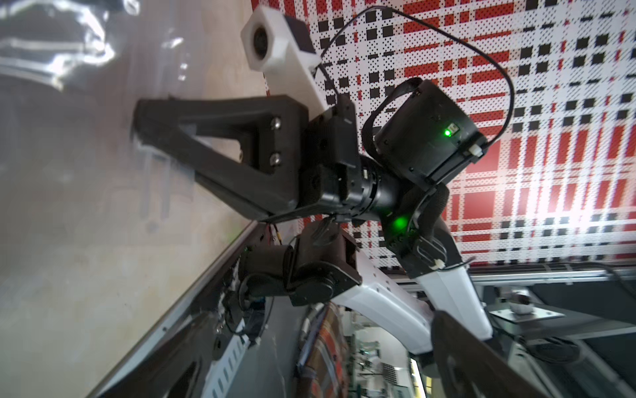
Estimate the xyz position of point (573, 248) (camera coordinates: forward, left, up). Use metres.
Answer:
(0.585, -0.668, -0.127)

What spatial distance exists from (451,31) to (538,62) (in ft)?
0.639

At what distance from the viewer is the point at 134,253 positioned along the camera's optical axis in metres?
0.158

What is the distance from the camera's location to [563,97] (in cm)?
48.5

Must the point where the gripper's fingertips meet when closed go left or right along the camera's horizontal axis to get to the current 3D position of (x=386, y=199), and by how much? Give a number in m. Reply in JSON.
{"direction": "right", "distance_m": 0.058}

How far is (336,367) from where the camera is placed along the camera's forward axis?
54.4 cm

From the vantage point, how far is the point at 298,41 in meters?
0.166

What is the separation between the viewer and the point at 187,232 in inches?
8.25

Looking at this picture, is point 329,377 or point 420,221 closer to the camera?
point 420,221

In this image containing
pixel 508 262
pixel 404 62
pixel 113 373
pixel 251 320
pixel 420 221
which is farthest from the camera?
pixel 508 262

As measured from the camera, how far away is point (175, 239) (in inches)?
7.72

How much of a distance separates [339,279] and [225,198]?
16.9 cm

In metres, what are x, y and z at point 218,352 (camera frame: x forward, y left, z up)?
(0.232, 0.106, -0.151)

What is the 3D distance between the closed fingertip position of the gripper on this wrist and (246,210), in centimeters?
8.0

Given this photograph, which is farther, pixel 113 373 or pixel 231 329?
pixel 231 329

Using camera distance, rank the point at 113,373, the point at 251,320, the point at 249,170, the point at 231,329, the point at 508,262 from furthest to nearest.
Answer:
the point at 508,262 > the point at 251,320 > the point at 231,329 > the point at 113,373 > the point at 249,170

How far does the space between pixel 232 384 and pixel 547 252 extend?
79.0 cm

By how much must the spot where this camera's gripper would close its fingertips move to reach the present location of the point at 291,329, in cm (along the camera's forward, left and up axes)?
(37.5, 6.0, -21.3)

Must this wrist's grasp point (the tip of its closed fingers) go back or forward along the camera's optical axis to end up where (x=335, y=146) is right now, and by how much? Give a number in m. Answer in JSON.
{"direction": "forward", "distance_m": 0.031}

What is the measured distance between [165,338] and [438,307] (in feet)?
0.957

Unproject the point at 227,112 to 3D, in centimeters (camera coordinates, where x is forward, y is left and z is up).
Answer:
(11.8, 4.9, 4.1)

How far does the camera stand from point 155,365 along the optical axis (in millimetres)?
65

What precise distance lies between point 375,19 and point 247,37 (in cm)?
42.5

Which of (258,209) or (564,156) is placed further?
(564,156)

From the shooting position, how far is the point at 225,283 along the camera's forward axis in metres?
0.250

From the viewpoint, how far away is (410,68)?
0.492 m

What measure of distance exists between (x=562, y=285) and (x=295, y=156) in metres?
0.837
